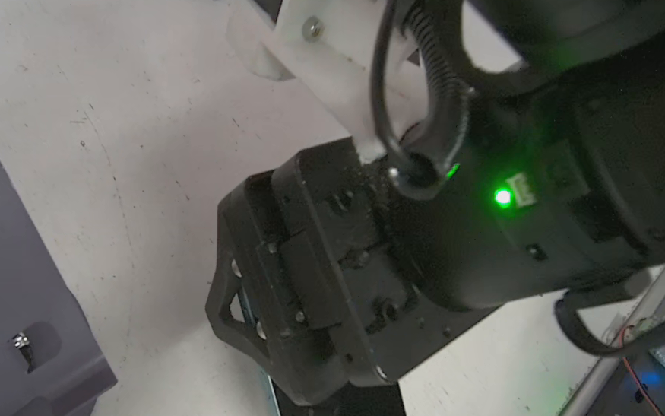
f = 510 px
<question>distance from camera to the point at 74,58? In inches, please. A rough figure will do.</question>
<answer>10 in</answer>
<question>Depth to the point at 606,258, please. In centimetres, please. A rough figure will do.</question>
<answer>12 cm</answer>
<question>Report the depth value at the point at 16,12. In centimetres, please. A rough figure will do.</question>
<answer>25 cm</answer>
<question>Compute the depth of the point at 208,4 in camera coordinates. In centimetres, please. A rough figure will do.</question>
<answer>31 cm</answer>
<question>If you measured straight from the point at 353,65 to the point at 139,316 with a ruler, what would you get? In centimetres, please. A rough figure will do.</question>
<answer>14 cm</answer>
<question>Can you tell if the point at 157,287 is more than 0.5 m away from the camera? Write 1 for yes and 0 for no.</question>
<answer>0</answer>
